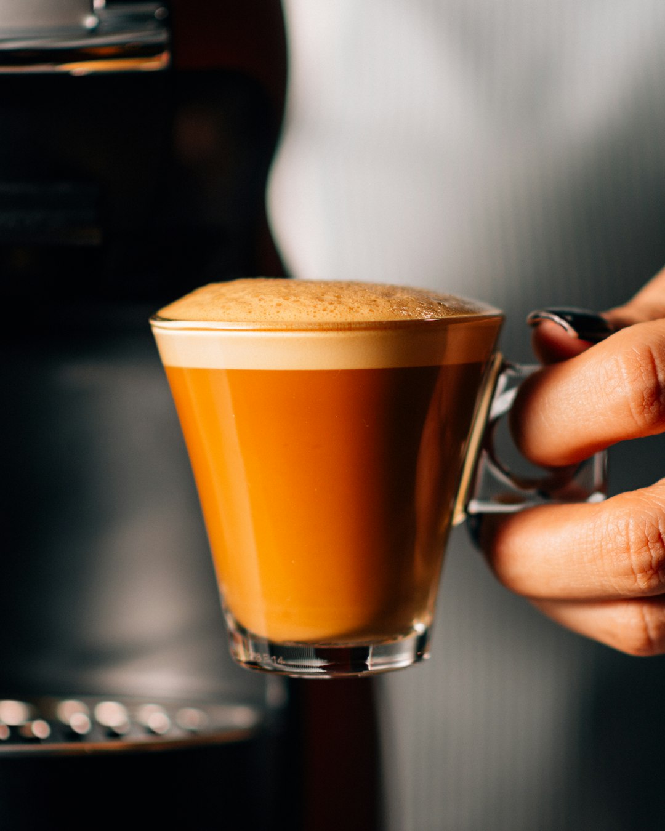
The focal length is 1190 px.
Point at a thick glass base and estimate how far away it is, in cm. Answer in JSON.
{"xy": [326, 655], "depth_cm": 25.4}
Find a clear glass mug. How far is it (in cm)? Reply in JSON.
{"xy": [343, 477], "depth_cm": 24.4}
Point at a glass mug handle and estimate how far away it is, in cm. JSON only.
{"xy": [498, 477], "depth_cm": 28.3}
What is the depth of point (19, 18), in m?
0.254
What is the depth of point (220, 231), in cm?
29.2
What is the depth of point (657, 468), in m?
0.359
